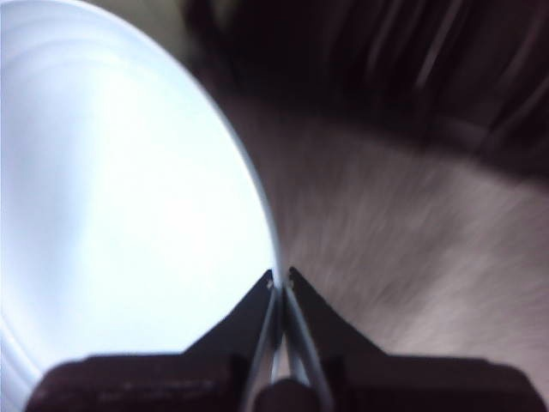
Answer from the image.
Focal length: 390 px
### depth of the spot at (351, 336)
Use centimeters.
9

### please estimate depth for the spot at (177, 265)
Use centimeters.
17

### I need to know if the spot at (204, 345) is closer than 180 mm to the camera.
yes

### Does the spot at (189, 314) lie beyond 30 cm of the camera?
no

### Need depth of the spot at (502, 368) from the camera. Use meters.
0.06

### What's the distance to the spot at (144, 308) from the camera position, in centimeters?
18

